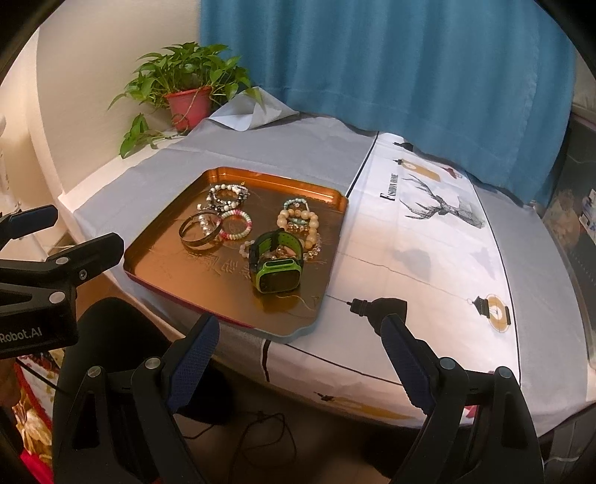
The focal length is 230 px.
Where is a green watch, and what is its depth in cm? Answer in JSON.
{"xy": [276, 274], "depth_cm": 20.7}
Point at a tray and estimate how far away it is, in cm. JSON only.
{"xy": [212, 281], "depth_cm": 23.3}
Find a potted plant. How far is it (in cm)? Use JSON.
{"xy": [191, 81], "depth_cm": 45.6}
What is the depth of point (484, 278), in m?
0.26
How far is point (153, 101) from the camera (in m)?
0.46
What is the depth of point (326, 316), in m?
0.22
